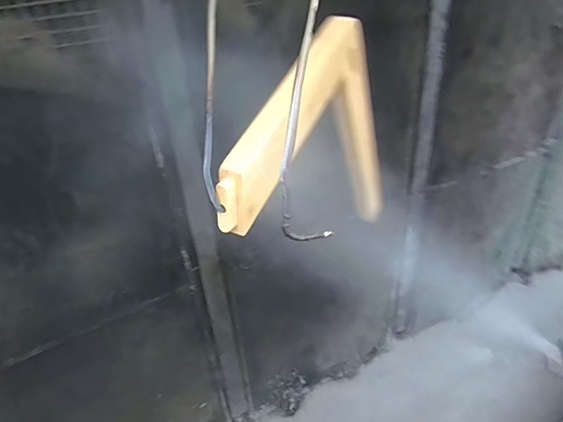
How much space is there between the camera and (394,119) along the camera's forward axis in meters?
1.765

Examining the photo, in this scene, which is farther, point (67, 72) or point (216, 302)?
point (216, 302)

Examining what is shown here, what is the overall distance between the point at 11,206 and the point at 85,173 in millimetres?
215

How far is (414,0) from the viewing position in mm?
1503

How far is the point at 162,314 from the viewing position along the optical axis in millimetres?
1630

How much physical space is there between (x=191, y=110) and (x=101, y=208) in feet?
1.368

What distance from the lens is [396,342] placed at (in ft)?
7.823

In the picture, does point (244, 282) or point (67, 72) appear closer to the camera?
point (67, 72)

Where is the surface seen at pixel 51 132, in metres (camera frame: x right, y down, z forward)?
(-0.651, -0.224, 1.188)

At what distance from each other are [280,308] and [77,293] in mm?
941

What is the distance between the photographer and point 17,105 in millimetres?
1120

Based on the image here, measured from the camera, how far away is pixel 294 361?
2142mm

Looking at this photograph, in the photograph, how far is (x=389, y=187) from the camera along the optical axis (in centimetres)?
199.0

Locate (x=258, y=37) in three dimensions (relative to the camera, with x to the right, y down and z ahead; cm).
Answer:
(-7.2, -53.7, 131.7)

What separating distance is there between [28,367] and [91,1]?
46.76 inches

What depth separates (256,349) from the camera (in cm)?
196.5

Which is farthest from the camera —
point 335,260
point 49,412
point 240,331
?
point 335,260

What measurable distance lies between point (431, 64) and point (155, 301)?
1.438 meters

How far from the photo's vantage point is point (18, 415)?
1462mm

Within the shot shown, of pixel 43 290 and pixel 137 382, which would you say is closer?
pixel 43 290

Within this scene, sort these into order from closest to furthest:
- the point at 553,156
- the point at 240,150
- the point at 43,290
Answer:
1. the point at 240,150
2. the point at 43,290
3. the point at 553,156

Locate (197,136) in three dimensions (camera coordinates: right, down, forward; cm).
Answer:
(-27.5, -24.3, 137.6)

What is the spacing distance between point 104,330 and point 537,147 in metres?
2.316
